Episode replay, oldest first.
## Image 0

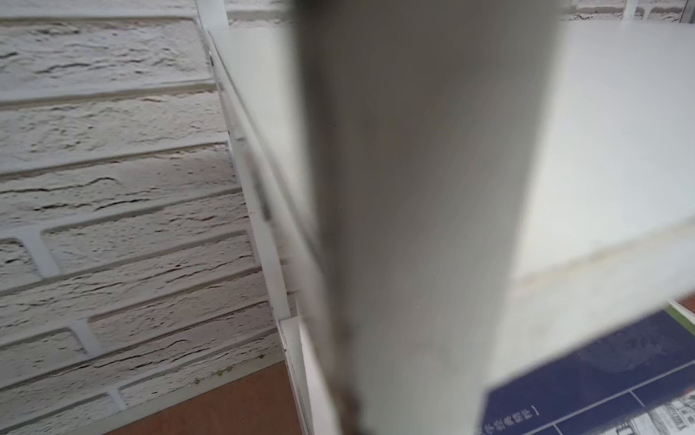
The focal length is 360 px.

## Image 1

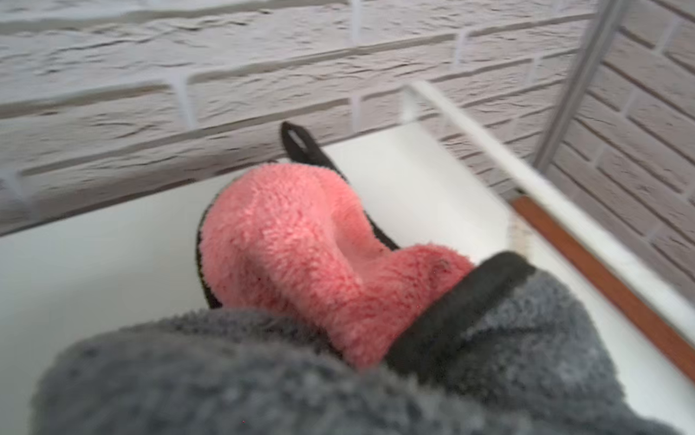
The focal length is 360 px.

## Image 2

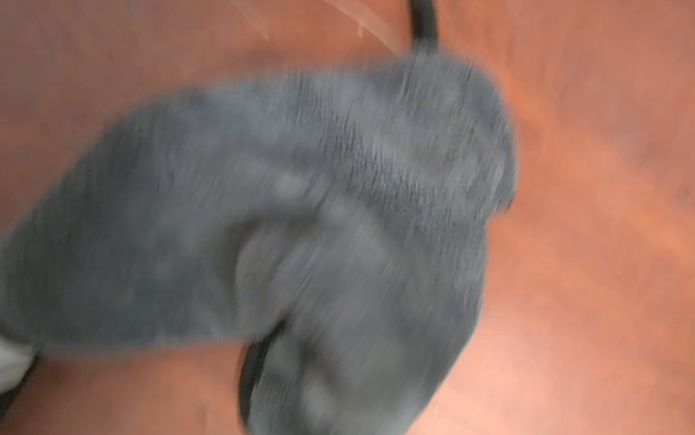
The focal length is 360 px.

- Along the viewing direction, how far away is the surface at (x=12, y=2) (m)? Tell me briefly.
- Estimated at 0.203 metres.
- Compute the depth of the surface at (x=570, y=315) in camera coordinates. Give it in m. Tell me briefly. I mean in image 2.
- About 0.182 metres.
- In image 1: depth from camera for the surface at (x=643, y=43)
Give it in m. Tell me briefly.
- It's about 0.492 metres away.
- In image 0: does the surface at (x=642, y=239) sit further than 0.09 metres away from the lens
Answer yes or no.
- no
